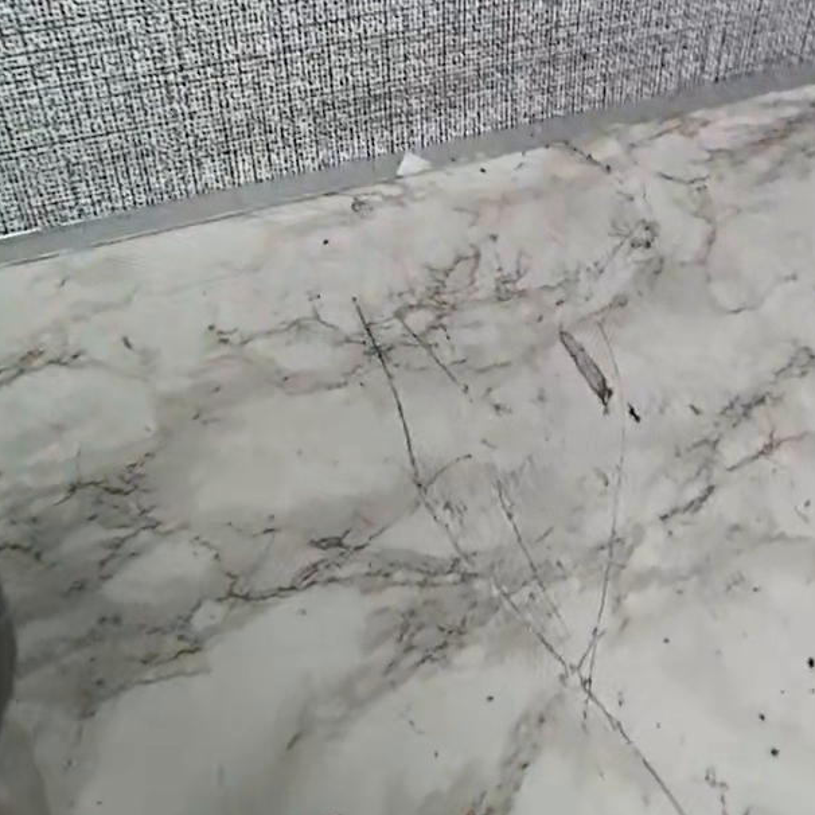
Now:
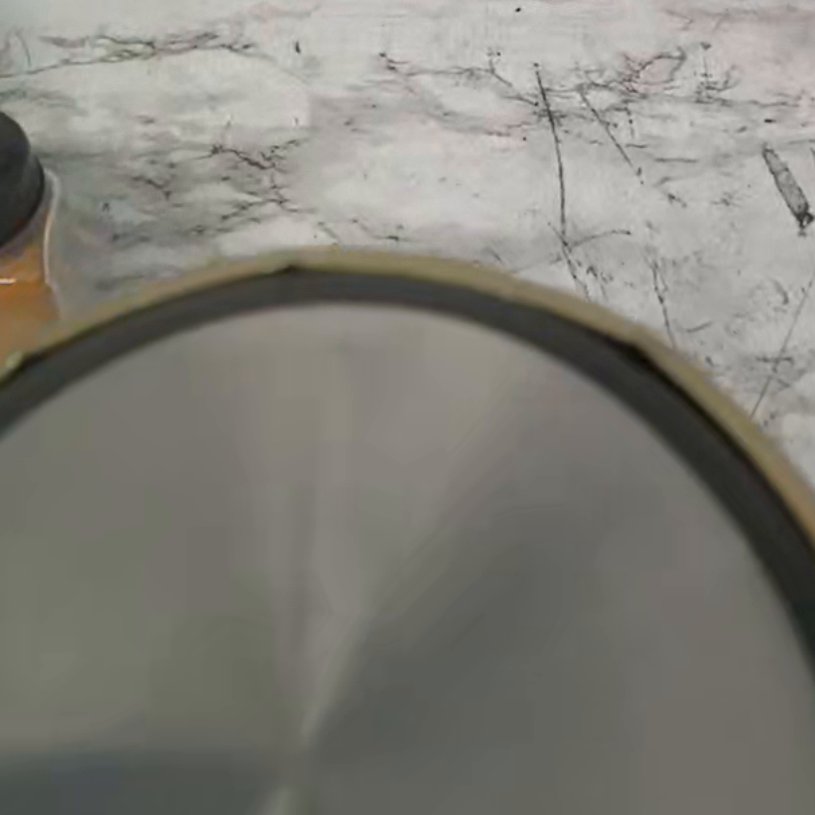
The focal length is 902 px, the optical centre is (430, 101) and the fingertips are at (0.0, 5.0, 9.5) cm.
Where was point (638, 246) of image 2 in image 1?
[480, 467]
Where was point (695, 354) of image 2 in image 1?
[547, 562]
